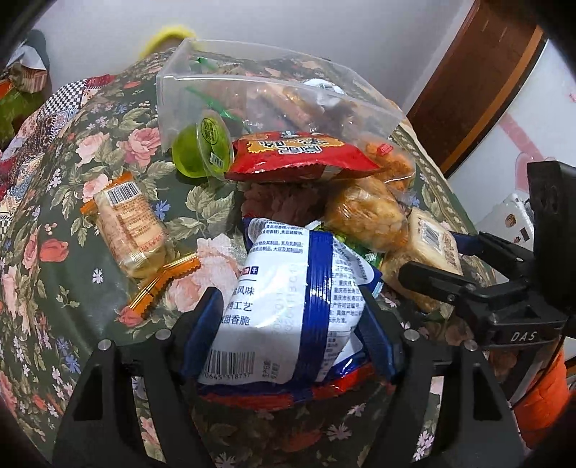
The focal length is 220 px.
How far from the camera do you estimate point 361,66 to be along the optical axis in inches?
52.02

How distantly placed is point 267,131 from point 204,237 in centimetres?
11.3

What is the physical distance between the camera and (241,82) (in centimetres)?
13.8

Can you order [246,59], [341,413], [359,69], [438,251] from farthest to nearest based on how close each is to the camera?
1. [359,69]
2. [246,59]
3. [438,251]
4. [341,413]

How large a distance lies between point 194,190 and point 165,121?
68 mm

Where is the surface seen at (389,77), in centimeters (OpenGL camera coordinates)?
(89.3, 138.0, -146.2)

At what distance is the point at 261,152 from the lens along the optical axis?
0.121 m

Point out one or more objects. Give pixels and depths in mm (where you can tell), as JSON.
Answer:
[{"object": "thin gold stick", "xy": [162, 284], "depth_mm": 115}, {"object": "wooden door", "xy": [479, 86]}, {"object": "biscuit pack", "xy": [130, 223], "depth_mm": 111}, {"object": "red bag", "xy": [299, 158], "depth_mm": 116}, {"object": "clear plastic box", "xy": [252, 94]}, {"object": "green jelly cup", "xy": [202, 151], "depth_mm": 138}]

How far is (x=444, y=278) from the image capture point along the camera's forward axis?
3.98 inches

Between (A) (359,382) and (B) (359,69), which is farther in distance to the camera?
(B) (359,69)

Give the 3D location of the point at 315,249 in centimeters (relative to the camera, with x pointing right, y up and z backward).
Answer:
(1.1, -0.7, -9.3)

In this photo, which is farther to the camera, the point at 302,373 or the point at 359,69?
the point at 359,69

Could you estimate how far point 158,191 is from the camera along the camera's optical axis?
0.500 ft

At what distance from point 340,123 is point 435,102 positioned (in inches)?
82.93

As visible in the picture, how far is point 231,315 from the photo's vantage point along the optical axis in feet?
0.256

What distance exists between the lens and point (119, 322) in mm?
94

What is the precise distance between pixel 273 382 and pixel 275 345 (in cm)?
1.6

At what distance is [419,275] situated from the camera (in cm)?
11.3
